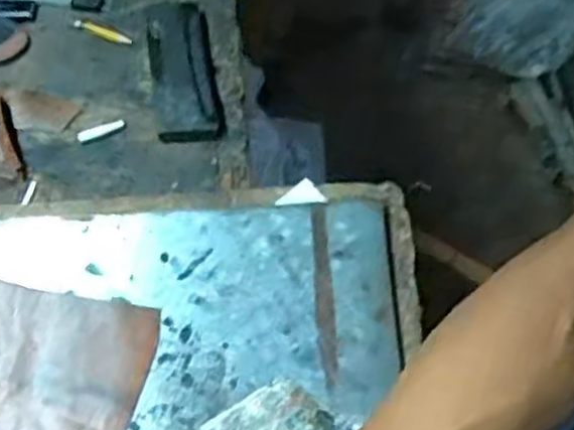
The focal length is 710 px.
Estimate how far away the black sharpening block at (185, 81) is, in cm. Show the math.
Edge pixels: (172, 3), (193, 141)
Actual span ≈ 12.4 cm
Apparent span = √((193 − 172)² + (141 − 3)²) = 140 px
Distance = focal length × actual span / apparent span = 710 × 12.4 / 140 = 62.9 cm
